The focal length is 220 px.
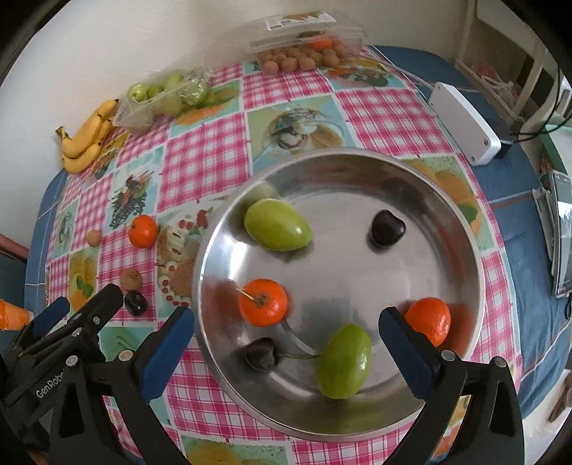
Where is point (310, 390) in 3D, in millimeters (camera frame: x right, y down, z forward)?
(21, 120, 153)

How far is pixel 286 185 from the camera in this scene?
0.191 meters

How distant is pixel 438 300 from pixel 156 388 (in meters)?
0.180

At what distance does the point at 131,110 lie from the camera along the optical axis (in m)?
0.258

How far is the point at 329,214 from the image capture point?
7.65 inches

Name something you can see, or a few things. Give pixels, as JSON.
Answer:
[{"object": "steel bowl", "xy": [478, 272]}]

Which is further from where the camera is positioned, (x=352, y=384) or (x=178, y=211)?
(x=178, y=211)

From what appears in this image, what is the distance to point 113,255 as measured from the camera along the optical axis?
0.233 metres

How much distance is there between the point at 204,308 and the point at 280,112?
0.799ft

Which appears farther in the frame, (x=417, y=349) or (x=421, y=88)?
(x=421, y=88)

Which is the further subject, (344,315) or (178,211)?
(178,211)

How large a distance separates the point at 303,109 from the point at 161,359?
287 millimetres

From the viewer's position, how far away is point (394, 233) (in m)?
0.159

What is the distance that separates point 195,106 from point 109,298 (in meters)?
0.322

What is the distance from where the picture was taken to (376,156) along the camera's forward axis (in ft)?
0.556

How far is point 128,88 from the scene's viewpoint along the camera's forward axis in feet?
0.976

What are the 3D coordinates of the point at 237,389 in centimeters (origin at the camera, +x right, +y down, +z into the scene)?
(-3.5, 10.7, 13.6)

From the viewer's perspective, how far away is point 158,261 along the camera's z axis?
216mm
